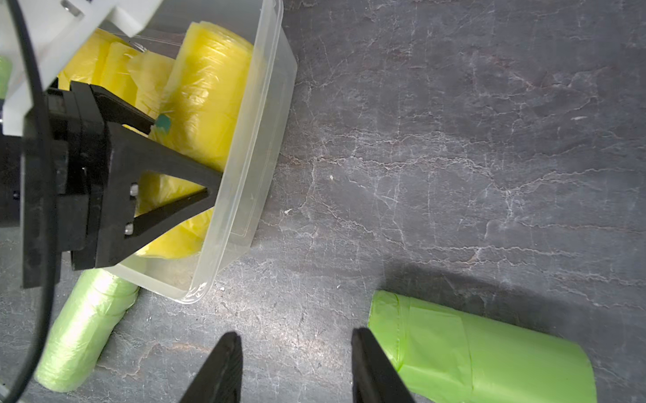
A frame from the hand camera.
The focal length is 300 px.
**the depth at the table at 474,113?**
approximately 23.4 cm

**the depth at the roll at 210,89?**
approximately 18.1 cm

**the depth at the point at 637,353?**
approximately 22.3 cm

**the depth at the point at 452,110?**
approximately 23.7 cm

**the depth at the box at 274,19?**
approximately 17.1 cm

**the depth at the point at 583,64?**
approximately 22.1 cm

